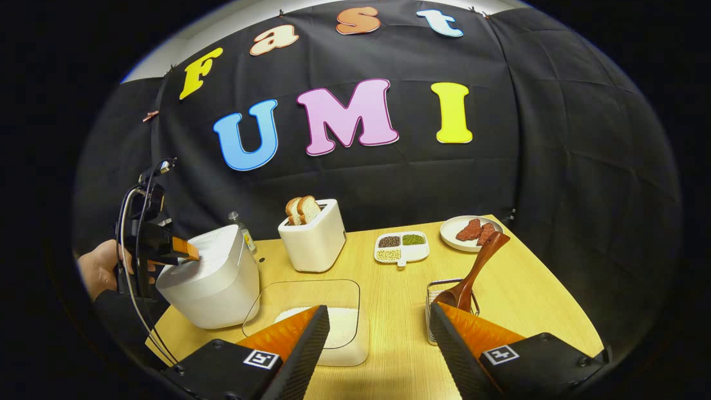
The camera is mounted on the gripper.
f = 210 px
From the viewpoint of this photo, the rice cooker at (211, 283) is 305 mm away.
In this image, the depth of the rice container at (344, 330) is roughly 315 mm.
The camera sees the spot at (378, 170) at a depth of 784 mm.
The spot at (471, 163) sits 754 mm from the camera.
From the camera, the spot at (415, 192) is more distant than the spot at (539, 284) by 524 mm.
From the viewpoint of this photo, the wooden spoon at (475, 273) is 253 mm away.
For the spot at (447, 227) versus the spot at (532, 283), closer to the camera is the spot at (532, 283).
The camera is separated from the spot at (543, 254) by 604 mm.
